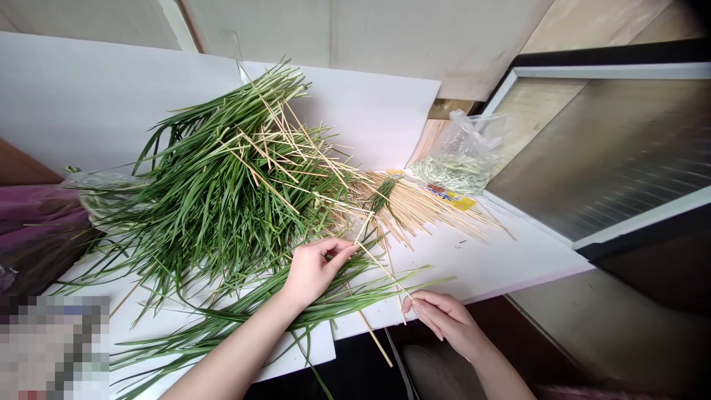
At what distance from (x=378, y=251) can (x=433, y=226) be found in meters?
0.182

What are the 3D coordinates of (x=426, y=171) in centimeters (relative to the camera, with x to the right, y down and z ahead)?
(27.9, -15.0, 62.9)

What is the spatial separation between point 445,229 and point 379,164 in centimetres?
45.2

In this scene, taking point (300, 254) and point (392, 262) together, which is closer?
point (300, 254)

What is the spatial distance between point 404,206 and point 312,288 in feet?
1.227

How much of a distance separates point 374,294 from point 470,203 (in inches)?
18.79

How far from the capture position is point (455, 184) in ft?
1.901

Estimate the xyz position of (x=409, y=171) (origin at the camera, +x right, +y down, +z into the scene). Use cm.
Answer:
(24.8, -17.3, 72.3)

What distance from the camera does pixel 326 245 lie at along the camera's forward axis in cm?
24.0

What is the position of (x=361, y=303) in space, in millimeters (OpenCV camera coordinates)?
(18, 187, 249)

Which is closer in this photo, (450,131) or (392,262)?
(392,262)

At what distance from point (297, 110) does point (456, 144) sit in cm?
47.9

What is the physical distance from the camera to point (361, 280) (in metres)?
0.315

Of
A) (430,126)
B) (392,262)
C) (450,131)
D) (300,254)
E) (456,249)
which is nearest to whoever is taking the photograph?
(300,254)

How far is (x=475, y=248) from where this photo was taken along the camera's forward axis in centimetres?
40.2

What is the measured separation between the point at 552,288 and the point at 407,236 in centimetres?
124.7

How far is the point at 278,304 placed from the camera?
0.681 feet

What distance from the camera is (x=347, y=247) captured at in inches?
10.32

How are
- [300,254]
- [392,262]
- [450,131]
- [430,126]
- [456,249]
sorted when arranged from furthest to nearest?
[430,126]
[450,131]
[456,249]
[392,262]
[300,254]

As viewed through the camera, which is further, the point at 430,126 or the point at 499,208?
the point at 430,126

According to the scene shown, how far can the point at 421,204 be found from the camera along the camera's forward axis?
51.1 centimetres

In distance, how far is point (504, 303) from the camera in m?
1.464

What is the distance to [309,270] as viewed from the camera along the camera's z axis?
0.717 feet
